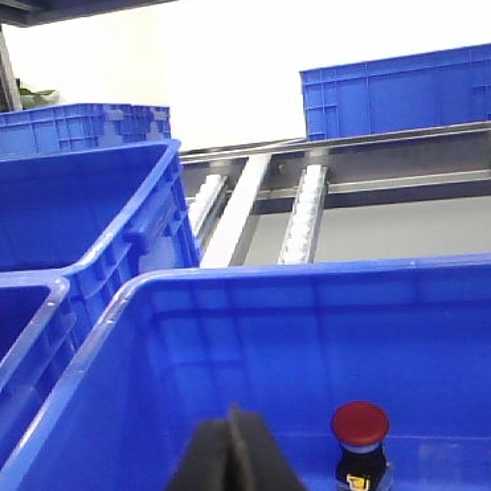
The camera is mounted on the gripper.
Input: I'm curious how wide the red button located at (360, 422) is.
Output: Around 3.7 centimetres.
